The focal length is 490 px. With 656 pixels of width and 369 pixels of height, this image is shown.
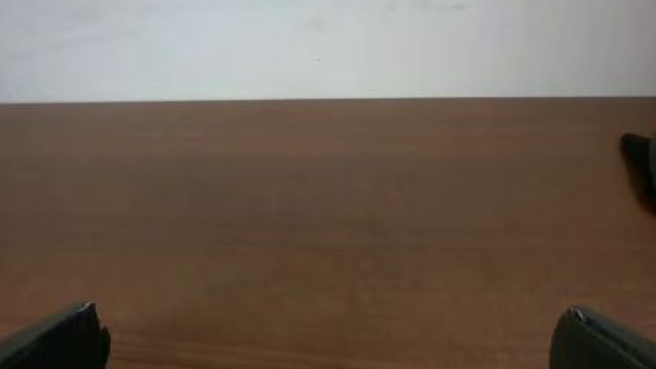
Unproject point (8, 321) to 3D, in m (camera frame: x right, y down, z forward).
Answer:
(-0.220, 0.094, 0.338)

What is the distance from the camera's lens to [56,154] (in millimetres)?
542

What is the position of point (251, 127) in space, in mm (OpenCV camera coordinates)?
(-90, -68, 573)

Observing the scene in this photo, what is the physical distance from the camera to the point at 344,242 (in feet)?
1.278

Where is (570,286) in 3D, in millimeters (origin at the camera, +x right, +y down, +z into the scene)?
(166, 70, 337)

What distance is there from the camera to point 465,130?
537 mm

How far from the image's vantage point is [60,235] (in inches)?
16.46

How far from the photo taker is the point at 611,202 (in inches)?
16.31

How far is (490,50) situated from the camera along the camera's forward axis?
57.6cm

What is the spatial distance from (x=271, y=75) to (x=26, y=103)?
1.188ft

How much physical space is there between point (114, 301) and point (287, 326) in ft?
0.424

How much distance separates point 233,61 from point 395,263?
37.4 centimetres

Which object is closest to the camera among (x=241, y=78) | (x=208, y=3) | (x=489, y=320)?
(x=489, y=320)

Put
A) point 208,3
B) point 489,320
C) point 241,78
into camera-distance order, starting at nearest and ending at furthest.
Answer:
point 489,320, point 208,3, point 241,78

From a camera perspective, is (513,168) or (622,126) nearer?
(513,168)

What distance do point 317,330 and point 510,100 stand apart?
41.2 centimetres

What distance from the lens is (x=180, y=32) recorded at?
1.979 ft

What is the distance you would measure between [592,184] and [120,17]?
0.569 m

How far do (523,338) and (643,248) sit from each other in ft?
0.455

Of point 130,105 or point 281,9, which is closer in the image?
point 281,9

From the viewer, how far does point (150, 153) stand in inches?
20.98

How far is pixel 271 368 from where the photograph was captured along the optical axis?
0.973 ft

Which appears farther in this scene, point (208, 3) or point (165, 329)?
point (208, 3)
